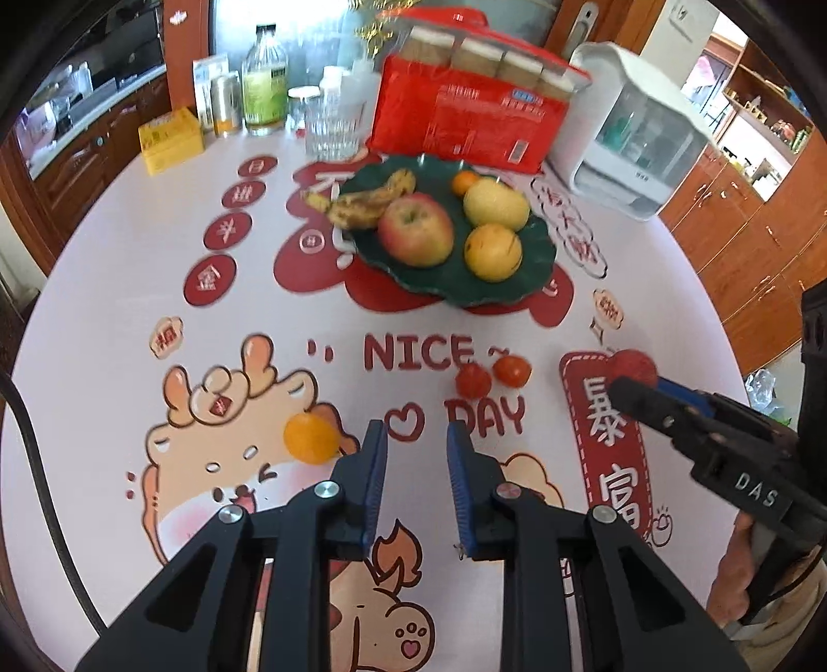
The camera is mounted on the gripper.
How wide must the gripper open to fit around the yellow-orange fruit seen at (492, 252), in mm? 53 mm.
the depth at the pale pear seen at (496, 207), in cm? 28.8 cm.
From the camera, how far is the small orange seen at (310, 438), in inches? 7.1 in.
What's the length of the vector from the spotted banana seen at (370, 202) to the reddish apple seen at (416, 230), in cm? 5.7 cm.
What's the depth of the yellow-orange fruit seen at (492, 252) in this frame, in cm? 25.8 cm.
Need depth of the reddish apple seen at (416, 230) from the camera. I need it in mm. 240 mm.
